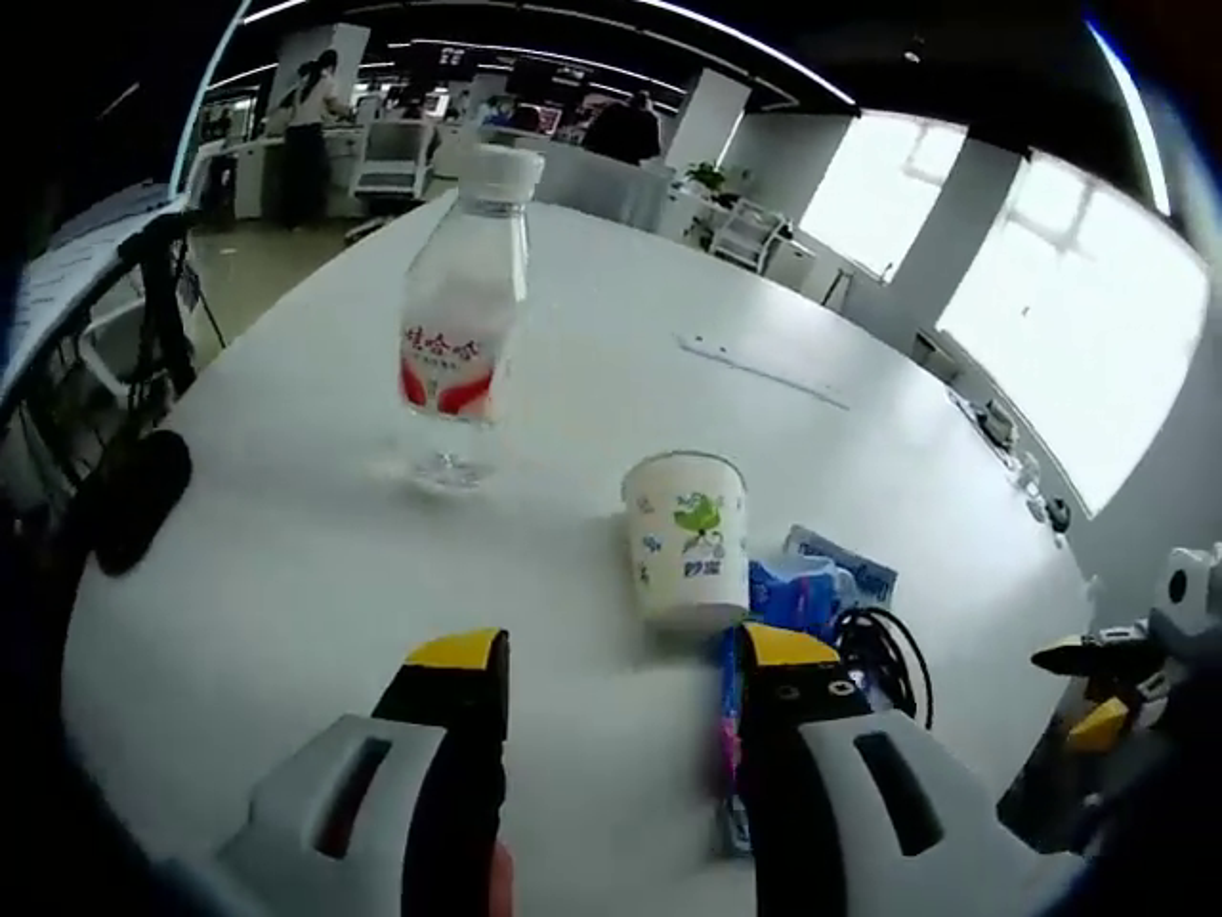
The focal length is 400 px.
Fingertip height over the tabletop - 7 cm
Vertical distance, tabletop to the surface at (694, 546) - 5 cm
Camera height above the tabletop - 19 cm
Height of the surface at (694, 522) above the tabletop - 5 cm
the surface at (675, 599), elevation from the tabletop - 4 cm
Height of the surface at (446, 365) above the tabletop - 9 cm
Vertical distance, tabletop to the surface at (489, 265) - 13 cm
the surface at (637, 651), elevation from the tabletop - 0 cm
